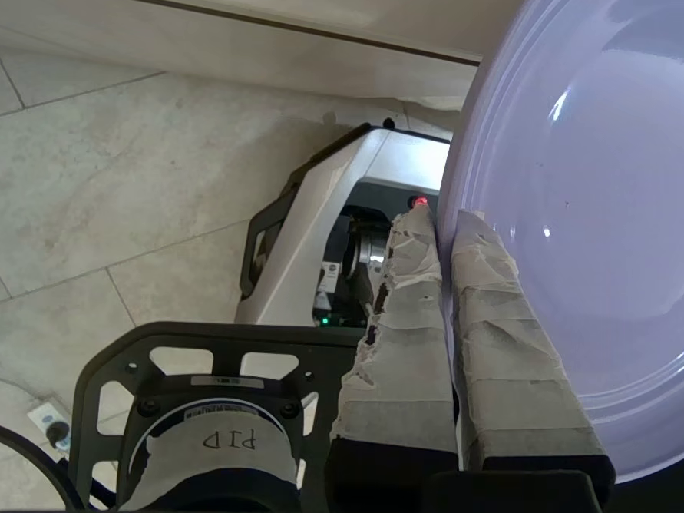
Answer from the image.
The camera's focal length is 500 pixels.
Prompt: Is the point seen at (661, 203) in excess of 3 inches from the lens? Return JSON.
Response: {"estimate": true}

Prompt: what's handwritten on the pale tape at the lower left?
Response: letters that look like "pid", upside down

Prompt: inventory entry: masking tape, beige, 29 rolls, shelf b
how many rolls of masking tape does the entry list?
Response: 29 rolls

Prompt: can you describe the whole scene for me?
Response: two gripper fingers wrapped in worn, pale tape are pinching the edge of a glossy light purple dish on the right. below them is a silver and black machine with a small red light and a green one, standing on pale floor tiles. a black bracket sits at the bottom left, and a pale panel runs along the top.

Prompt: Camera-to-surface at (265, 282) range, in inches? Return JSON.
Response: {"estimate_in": 36.4}

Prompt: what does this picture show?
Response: a robot gripper with tape-wrapped fingers is holding the rim of a shiny lavender dish above a tiled floor, with a silver and black machine below.

